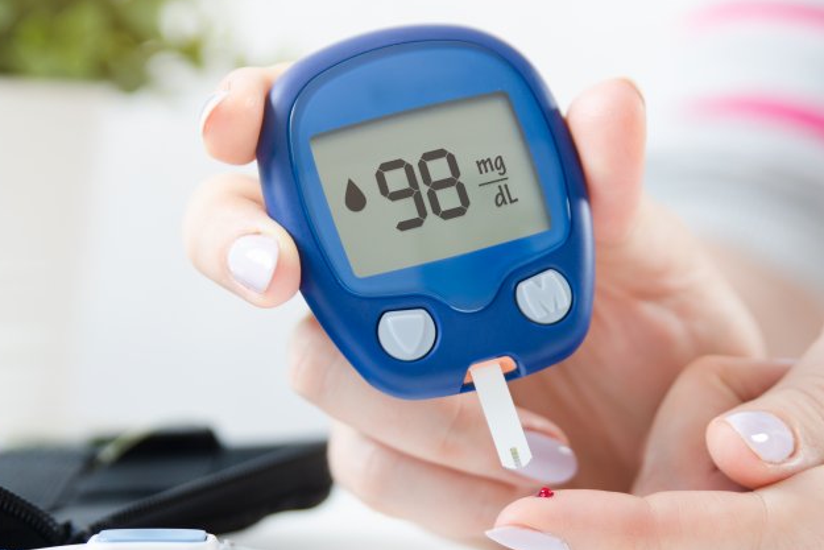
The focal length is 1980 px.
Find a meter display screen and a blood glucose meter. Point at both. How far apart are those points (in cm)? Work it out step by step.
Meter display screen: pixel (429, 182), depth ~ 41.2 cm
Blood glucose meter: pixel (431, 205), depth ~ 41.2 cm
Offset across the image ~ 0.5 cm
Depth offset = 41.2 - 41.2 = 0.0 cm
Total distance = sqrt(offset across the image**2 + depth offset**2) = sqrt(0.5**2 + 0.0**2) = 0.5 cm
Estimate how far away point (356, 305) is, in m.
0.402
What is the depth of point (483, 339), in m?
0.408
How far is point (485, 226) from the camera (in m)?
0.414
